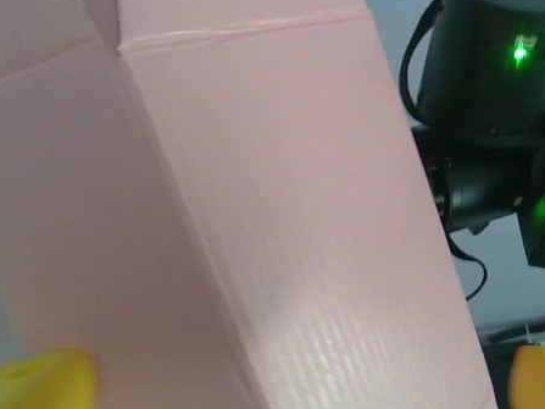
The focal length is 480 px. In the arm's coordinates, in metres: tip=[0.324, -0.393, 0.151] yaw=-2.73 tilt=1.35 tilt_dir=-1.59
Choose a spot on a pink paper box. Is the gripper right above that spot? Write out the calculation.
Pink paper box: at (182, 172)
Where the gripper would land: (294, 374)
Error right in the picture ≈ -0.037 m
Error up in the picture ≈ 0.026 m
Picture right, in the arm's axes = (cos(yaw), sin(yaw)) = (cos(-2.73), sin(-2.73)) = (-0.916, -0.400)
Picture up, in the arm's axes = (-sin(yaw), cos(yaw)) = (0.400, -0.916)
Move = error right * picture right + error up * picture up = -0.037 * (-0.916, -0.400) + 0.026 * (0.400, -0.916) = (0.044, -0.009) m
New position = tip + move = (0.324, -0.393) + (0.044, -0.009) = (0.368, -0.402) m
Length of the move = sqrt(0.044^2 + (-0.009)^2) = 0.045 m
Lined up (within 0.02 m)? 0.045 >= 0.02, so no
